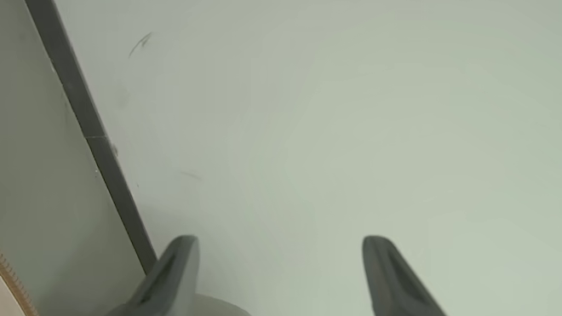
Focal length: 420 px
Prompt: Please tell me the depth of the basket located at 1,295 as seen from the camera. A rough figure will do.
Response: The camera is 0.43 meters from the basket located at 1,295.

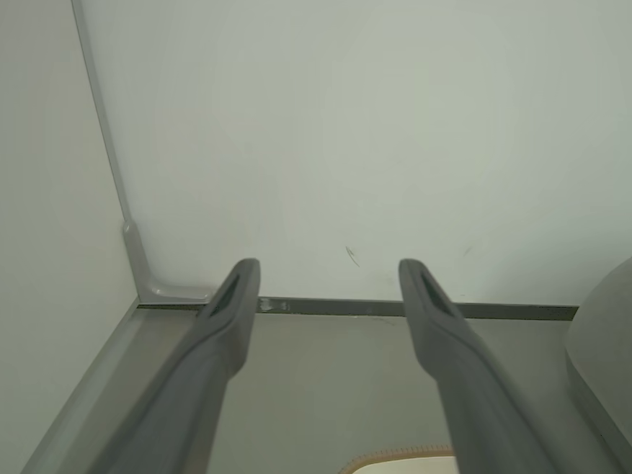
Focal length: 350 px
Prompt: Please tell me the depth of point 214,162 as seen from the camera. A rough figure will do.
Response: The camera is 0.75 meters from point 214,162.

